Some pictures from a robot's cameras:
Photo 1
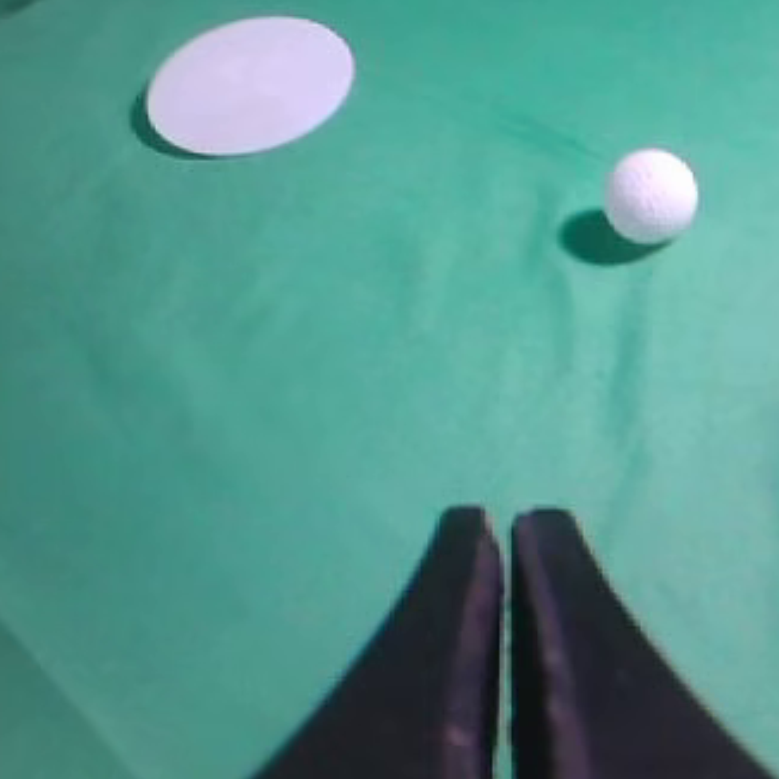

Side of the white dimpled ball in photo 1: right.
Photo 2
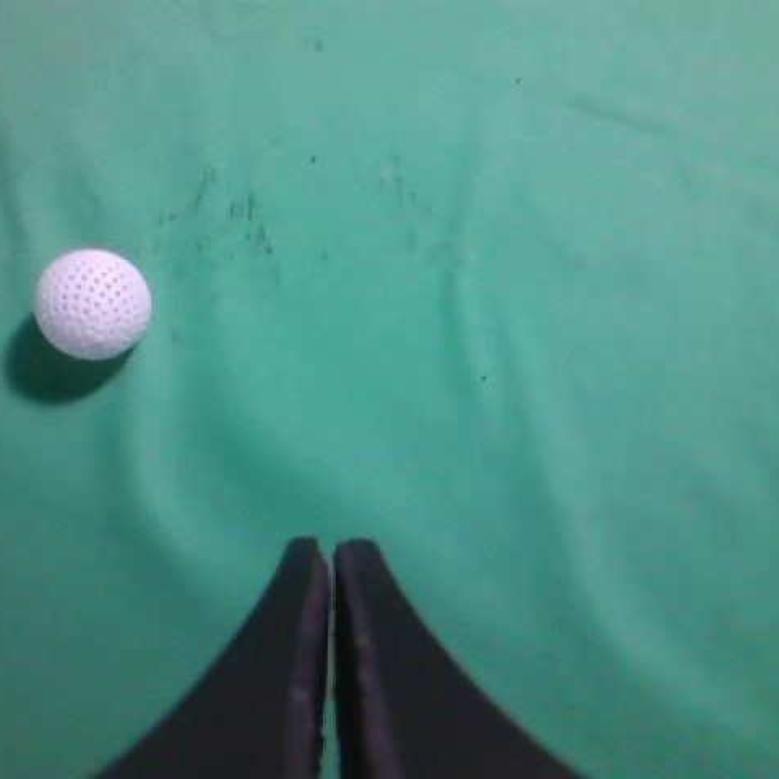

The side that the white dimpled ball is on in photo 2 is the left.
